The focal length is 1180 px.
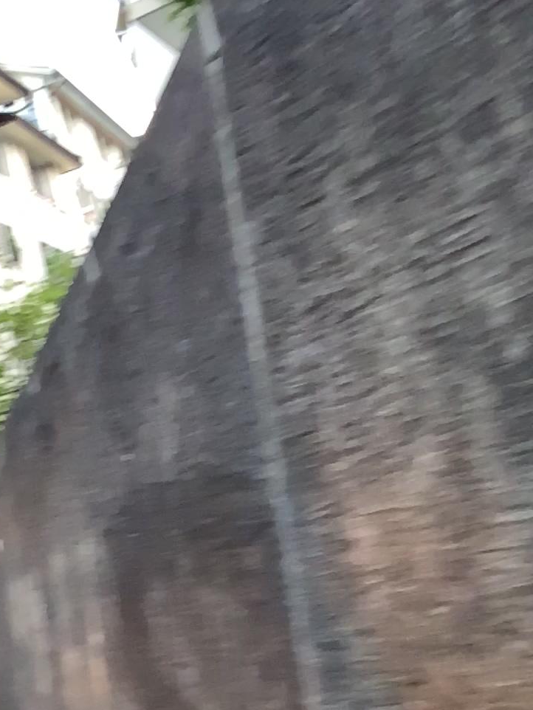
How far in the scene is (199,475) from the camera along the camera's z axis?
136 inches

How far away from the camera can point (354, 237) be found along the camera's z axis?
2.56 metres

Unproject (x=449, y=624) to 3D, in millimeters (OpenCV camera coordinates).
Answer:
(360, 531, 2294)

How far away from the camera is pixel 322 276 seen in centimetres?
268

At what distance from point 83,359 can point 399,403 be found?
2.77 metres

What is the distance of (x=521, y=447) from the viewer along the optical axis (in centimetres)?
212

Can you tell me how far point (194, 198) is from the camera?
333 centimetres

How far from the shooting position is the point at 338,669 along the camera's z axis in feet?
8.64

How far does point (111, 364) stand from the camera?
4.48 metres

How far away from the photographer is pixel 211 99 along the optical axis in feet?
10.4

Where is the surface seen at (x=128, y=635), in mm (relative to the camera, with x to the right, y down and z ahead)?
(-536, 1087, 4486)

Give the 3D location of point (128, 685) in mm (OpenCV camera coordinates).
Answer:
(-548, 1308, 4569)

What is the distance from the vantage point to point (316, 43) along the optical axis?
2.69 meters
